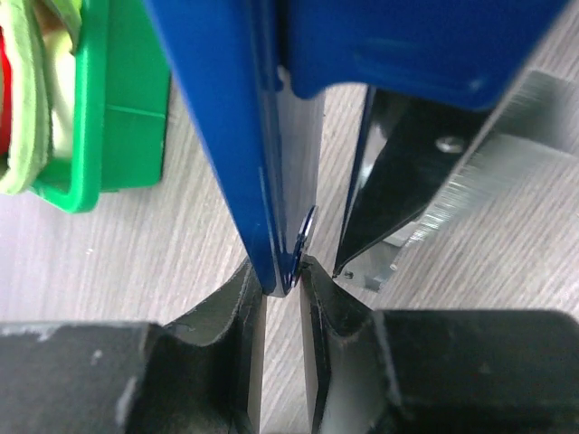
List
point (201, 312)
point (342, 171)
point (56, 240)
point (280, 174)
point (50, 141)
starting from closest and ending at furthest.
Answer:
point (280, 174) < point (201, 312) < point (342, 171) < point (50, 141) < point (56, 240)

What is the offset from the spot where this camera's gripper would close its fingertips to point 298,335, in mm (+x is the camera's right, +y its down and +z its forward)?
(8, 45, 42)

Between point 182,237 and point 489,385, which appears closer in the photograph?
point 489,385

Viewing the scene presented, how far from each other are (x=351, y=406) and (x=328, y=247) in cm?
12.8

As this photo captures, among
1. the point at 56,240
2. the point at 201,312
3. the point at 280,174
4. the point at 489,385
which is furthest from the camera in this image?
the point at 56,240

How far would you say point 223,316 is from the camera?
0.083 metres

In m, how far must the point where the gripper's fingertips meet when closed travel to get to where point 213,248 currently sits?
0.087

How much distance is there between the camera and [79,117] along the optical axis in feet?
0.598

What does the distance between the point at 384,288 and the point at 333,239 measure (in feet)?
0.111

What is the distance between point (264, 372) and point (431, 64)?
0.202 meters

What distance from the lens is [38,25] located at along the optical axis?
0.573 feet

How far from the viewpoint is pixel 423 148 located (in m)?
0.062

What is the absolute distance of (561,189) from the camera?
0.399 ft

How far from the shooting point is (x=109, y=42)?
185 mm

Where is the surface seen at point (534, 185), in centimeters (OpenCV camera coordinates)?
(8.7, -1.2, 12.6)

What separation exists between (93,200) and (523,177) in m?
0.207

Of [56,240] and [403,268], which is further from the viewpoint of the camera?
[56,240]

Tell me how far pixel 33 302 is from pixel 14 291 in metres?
0.054

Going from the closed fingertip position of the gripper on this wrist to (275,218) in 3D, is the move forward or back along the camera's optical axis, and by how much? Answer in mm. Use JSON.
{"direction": "back", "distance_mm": 81}

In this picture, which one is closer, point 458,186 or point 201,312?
point 201,312

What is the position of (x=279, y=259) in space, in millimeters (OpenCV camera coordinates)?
(-3, 10, 87)

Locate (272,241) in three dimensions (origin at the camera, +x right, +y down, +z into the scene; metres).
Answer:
(-0.004, 0.005, 0.076)

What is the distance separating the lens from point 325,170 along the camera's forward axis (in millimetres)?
174

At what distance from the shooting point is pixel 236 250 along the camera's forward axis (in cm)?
21.3

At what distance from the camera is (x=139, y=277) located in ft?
0.900

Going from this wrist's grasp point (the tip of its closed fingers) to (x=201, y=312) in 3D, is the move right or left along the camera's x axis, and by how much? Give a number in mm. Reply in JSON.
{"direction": "left", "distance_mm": 18}

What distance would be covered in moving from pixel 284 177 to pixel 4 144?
0.215 meters
